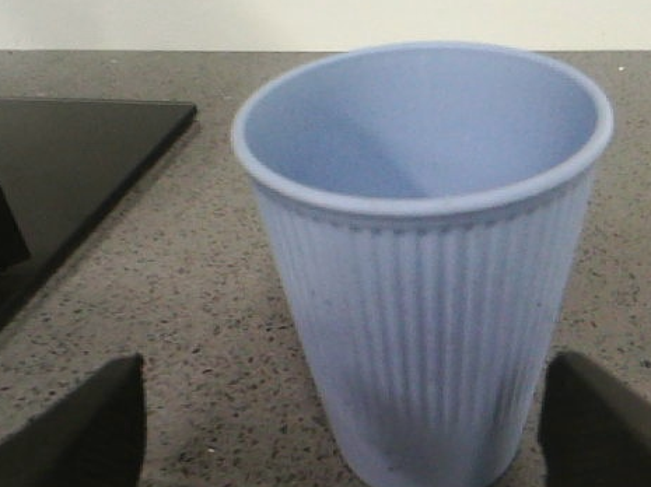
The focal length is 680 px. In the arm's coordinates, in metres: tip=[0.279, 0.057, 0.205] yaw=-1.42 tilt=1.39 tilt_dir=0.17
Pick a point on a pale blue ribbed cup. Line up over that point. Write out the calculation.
Pale blue ribbed cup: at (422, 172)
Where the gripper would land: below the picture
Gap right in the picture ≈ 0.020 m
Gap up in the picture ≈ 0.094 m
Picture right, in the arm's axes = (cos(yaw), sin(yaw)) = (cos(-1.42), sin(-1.42)) = (0.150, -0.989)
Picture up, in the arm's axes = (-sin(yaw), cos(yaw)) = (0.989, 0.150)
Move = gap right × picture right + gap up × picture up = 0.020 × (0.150, -0.989) + 0.094 × (0.989, 0.150) = (0.096, -0.006) m
Target = tip + move = (0.279, 0.057) + (0.096, -0.006) = (0.375, 0.051) m
Length of the move = √(0.096² + (-0.006)²) = 0.096 m
Lined up already (within 0.02 m)? 0.096 ≥ 0.02, so no
